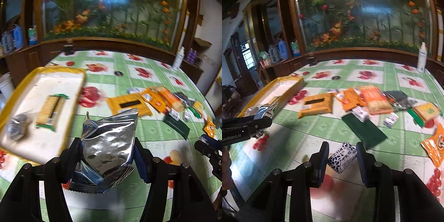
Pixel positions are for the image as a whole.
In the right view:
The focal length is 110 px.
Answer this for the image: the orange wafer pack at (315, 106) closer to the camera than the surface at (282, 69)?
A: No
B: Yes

B

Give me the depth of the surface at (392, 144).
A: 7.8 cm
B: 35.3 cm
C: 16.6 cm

C

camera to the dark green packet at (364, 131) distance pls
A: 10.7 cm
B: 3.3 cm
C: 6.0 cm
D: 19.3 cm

D

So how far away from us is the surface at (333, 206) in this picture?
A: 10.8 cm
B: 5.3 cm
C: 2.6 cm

A

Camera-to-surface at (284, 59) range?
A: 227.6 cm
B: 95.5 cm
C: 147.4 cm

C

